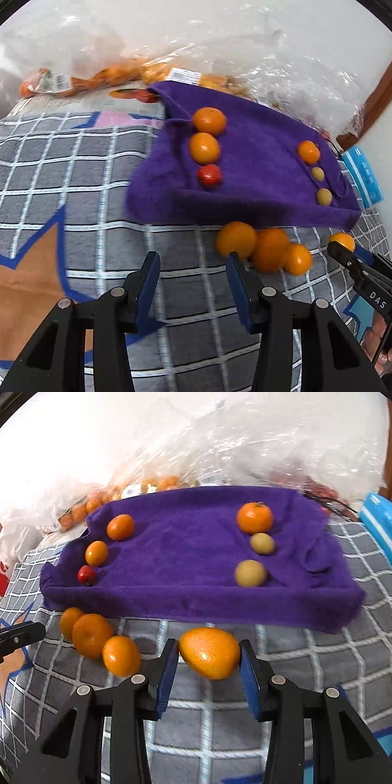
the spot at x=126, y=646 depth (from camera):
13 cm
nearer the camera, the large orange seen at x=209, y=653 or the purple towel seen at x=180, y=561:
The large orange
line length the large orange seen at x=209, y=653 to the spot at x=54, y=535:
49 cm
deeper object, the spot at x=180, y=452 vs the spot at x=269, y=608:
The spot at x=180, y=452
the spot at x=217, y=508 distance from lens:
27 cm
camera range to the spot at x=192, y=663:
10 cm
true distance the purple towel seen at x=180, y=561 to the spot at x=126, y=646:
11 cm
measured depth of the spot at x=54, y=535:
36 cm
